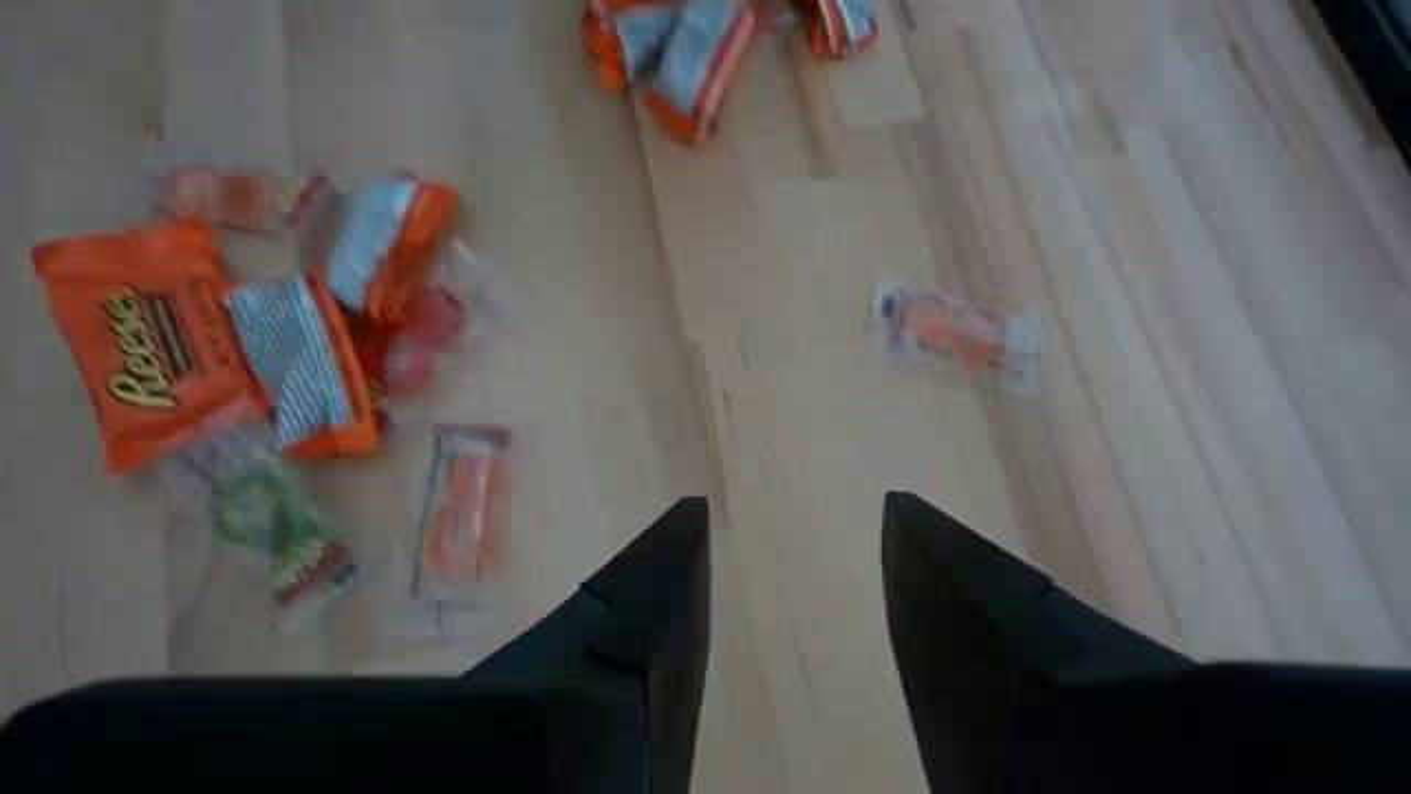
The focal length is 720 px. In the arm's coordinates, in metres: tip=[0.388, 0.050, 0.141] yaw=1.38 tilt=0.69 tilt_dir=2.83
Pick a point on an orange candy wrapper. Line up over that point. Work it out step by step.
Orange candy wrapper: at (139, 285)
Where the gripper would land: (697, 587)
Gap right in the picture: about -0.195 m
Gap up in the picture: about 0.097 m
Picture right, in the arm's axes = (cos(yaw), sin(yaw)) = (cos(1.38), sin(1.38)) = (0.190, 0.982)
Picture up, in the arm's axes = (-sin(yaw), cos(yaw)) = (-0.982, 0.190)
Move = gap right * picture right + gap up * picture up = -0.195 * (0.190, 0.982) + 0.097 * (-0.982, 0.190) = (-0.132, -0.173) m
New position = tip + move = (0.388, 0.050) + (-0.132, -0.173) = (0.256, -0.123) m
Length of the move = sqrt((-0.132)^2 + (-0.173)^2) = 0.218 m
Lined up before the move (within 0.02 m)? 0.218 >= 0.02, so no
